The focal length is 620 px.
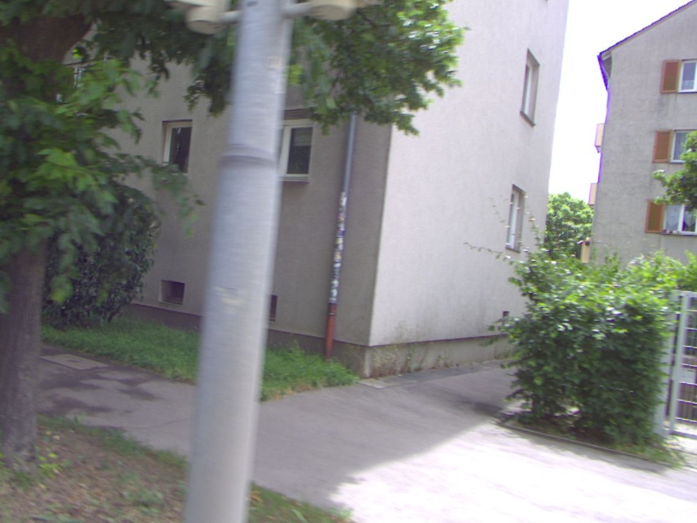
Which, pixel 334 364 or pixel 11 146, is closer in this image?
pixel 11 146

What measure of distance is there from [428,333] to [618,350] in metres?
3.29

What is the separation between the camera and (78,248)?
320cm

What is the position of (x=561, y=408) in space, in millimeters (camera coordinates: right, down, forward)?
(2475, 1687, 7805)

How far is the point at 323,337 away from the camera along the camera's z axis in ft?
28.8

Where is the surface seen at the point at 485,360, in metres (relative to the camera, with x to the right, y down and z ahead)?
(2.77, 1.97, 13.34)

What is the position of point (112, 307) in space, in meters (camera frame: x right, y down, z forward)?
(-3.31, 0.62, 8.32)

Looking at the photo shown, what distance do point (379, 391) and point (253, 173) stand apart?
236 inches

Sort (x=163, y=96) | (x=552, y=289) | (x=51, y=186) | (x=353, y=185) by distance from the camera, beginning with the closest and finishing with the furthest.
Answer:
(x=163, y=96) < (x=51, y=186) < (x=552, y=289) < (x=353, y=185)

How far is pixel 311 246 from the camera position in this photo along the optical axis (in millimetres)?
8925

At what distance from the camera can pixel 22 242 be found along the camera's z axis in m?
2.85

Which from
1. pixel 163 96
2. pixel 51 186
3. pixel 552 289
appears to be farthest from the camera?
pixel 552 289

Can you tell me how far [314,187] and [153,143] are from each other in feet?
11.4

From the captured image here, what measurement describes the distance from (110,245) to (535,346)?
5458 mm

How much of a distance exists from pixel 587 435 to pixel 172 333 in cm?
543

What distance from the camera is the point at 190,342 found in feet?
27.4

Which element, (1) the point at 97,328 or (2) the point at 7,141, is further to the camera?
(1) the point at 97,328

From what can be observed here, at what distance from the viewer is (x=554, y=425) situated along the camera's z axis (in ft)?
25.9

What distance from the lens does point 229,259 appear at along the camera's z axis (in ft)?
6.82

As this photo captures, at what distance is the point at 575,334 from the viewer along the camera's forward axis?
24.5 ft

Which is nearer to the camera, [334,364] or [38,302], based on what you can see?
[38,302]

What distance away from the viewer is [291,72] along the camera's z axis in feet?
6.67

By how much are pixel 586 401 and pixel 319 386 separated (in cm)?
298
